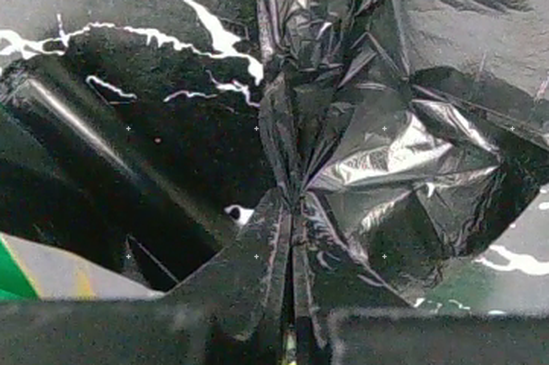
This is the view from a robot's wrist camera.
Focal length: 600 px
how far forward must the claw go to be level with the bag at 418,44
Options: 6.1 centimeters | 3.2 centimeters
6.1 centimeters
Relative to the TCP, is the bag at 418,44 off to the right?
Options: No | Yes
Yes
